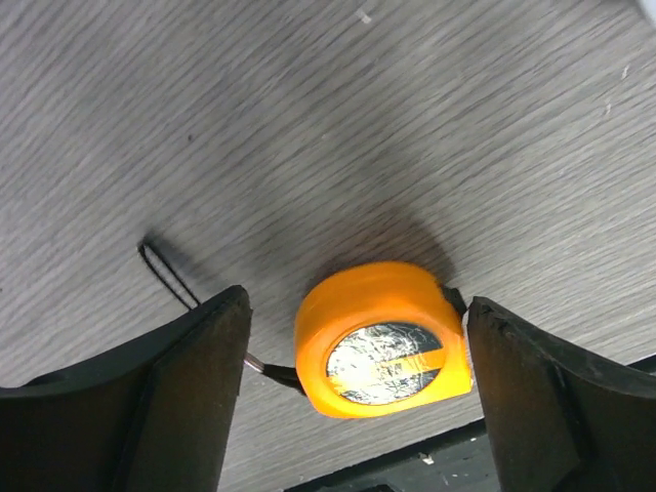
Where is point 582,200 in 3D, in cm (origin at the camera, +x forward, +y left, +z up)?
(13.3, -8.0, 1.4)

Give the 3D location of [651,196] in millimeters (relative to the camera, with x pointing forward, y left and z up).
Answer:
(130, -102, 16)

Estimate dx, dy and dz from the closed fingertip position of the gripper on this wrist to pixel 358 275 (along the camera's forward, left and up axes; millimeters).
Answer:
(-4, 0, 9)

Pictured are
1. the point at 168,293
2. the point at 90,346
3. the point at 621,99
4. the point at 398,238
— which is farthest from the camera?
the point at 90,346

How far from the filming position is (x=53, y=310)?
17.7cm

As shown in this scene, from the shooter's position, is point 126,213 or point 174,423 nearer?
point 174,423

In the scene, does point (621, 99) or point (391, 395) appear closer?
point (621, 99)

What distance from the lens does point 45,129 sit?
13.2 centimetres

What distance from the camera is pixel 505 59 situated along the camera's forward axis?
110 millimetres

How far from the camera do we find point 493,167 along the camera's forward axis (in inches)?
5.05

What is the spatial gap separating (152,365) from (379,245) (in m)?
0.084

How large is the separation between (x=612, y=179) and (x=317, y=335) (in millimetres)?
103

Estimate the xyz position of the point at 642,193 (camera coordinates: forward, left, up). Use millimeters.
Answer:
(129, -98, 17)

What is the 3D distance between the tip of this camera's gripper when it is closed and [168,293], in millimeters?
71

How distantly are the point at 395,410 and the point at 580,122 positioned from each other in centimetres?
11.0

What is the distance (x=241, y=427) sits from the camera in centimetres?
22.2

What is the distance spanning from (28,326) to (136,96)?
0.376ft

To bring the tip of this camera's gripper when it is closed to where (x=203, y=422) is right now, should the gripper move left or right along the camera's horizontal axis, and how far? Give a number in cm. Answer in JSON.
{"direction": "left", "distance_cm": 4.0}

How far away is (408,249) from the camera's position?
0.149 metres

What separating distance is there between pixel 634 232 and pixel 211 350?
13.7 centimetres

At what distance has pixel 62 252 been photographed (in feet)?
0.523

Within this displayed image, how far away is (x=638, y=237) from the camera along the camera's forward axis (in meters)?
0.139

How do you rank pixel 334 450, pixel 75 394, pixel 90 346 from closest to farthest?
pixel 75 394 < pixel 90 346 < pixel 334 450

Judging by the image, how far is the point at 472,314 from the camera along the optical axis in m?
0.136

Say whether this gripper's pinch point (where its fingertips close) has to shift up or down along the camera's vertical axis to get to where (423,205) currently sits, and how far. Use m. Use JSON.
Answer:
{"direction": "up", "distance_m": 0.031}

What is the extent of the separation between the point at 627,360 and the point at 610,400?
148 mm
